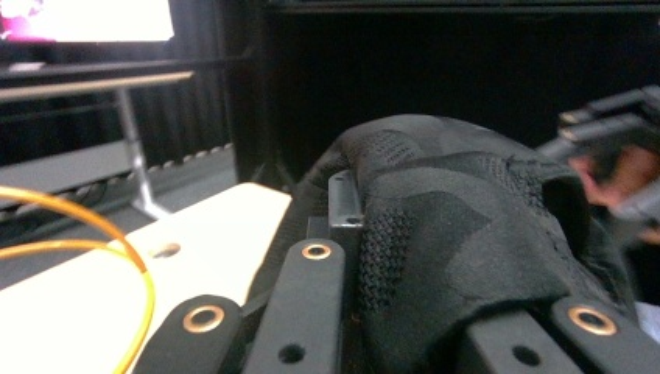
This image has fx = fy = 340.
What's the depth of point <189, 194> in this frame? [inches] 80.5 inches.
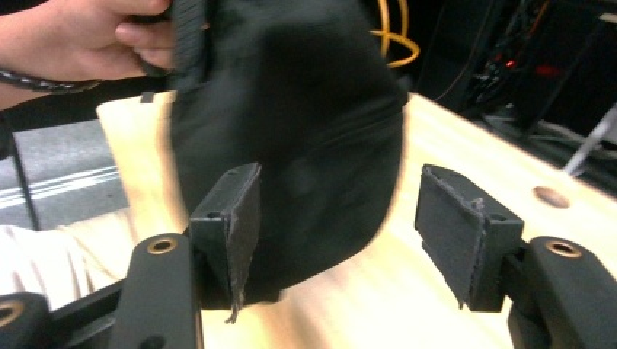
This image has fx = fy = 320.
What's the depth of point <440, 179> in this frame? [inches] 3.5 inches.
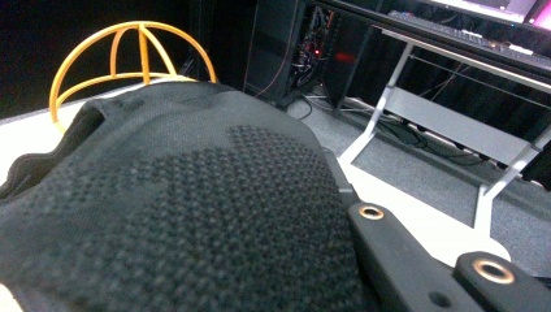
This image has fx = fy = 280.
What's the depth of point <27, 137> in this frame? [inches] 18.1 inches.
